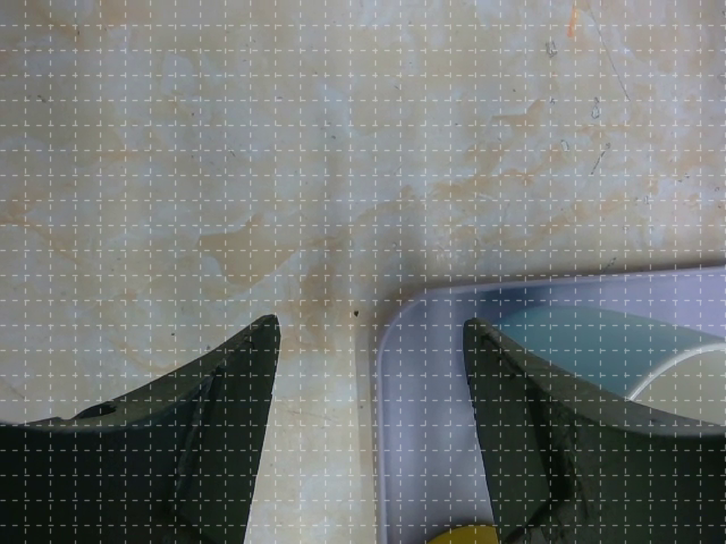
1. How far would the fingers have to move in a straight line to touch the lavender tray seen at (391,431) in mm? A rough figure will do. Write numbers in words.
Ninety-five millimetres
